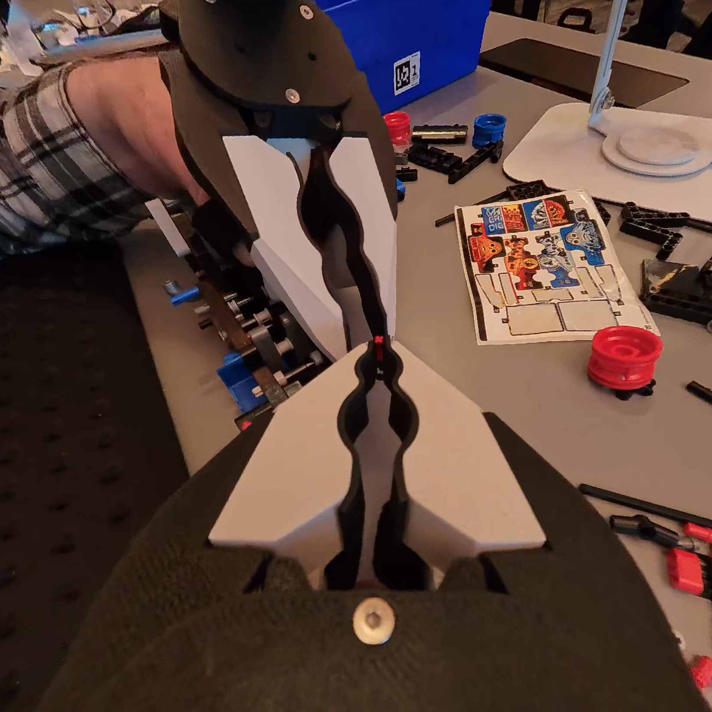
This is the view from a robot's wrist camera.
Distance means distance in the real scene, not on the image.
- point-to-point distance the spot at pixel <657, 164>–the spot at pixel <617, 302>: 16.6 centimetres
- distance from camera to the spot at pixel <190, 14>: 14.4 centimetres
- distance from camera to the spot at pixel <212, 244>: 18.4 centimetres
